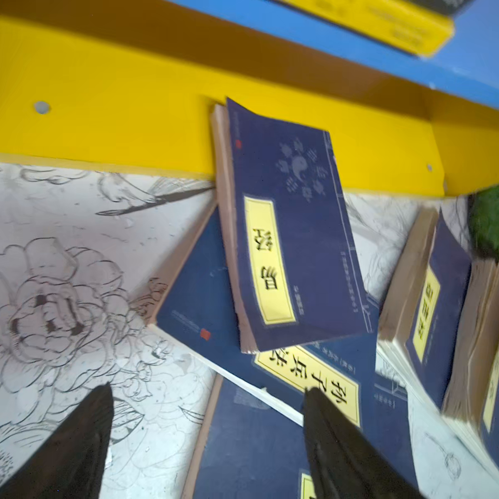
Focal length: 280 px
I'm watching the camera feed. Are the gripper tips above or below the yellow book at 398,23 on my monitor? below
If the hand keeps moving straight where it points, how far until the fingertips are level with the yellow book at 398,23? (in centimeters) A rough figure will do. 8
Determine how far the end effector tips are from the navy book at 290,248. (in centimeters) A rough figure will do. 15
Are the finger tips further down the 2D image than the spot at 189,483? no
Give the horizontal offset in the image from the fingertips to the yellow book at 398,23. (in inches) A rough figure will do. right: 3
